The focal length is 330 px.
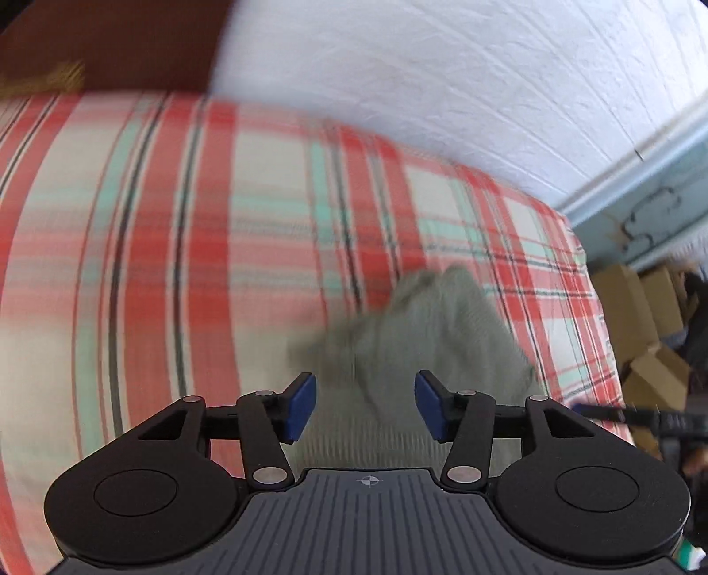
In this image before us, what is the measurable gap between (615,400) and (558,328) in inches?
9.35

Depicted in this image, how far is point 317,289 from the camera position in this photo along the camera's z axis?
0.907 ft

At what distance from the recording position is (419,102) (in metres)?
0.409

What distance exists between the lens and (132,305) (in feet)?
0.637

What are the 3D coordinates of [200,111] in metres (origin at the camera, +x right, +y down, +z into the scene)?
(-0.183, -0.209, 0.291)

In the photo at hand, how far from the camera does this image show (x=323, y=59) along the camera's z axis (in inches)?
12.76

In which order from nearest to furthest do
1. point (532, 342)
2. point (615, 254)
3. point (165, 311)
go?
point (165, 311) → point (532, 342) → point (615, 254)

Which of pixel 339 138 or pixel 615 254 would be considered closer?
pixel 339 138

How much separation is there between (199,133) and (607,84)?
0.607m

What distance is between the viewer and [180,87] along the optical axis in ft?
0.903

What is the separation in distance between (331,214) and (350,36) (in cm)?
22.8

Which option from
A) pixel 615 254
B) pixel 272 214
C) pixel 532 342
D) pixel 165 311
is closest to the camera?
pixel 165 311

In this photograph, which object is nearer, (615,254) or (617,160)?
(617,160)

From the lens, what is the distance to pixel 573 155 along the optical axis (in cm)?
53.3

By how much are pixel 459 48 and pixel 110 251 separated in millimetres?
444

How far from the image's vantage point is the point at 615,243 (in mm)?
911

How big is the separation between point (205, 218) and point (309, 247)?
0.095 m

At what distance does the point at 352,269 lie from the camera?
0.302 meters

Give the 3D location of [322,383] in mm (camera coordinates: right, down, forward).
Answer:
(-32, 63, 241)

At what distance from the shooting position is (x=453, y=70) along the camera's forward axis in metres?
0.357

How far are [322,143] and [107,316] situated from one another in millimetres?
289

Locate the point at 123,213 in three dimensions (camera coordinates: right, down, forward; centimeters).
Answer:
(-20.0, -7.0, 21.2)

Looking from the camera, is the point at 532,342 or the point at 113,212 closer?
the point at 113,212
